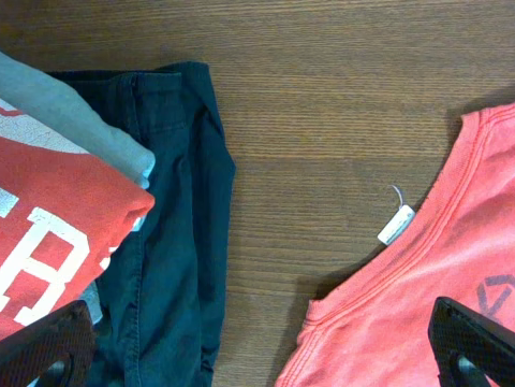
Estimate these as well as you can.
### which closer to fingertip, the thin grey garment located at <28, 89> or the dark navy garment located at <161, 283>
The closer one is the dark navy garment.

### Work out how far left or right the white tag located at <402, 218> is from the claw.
Just about 10.1 cm right.

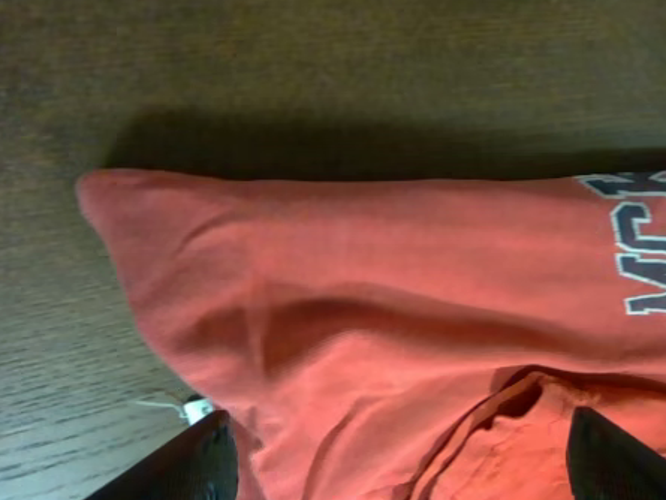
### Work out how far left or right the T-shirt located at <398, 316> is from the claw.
Just about 0.2 cm left.

